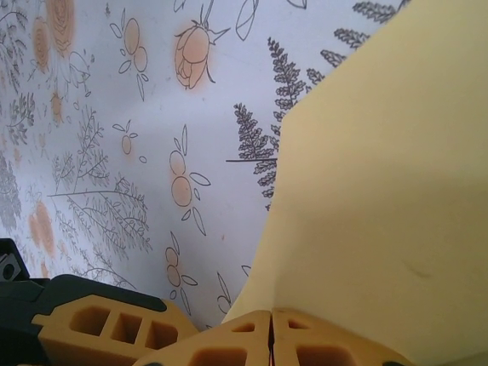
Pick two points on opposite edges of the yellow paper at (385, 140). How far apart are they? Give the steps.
Actual size ≈ 6.1 cm
Opposite edges: (385, 27), (385, 344)
Size in the image = 344 - 27 = 317 px
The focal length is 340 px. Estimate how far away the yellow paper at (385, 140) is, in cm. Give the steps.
Depth = focal length * actual size / size in the image = 340 * 6.1 / 317 = 6.5 cm
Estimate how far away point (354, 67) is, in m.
0.064
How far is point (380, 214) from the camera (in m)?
0.064
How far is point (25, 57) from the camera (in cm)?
22.2
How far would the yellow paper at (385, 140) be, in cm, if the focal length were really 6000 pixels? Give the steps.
Depth = focal length * actual size / size in the image = 6000 * 6.1 / 317 = 115.5 cm
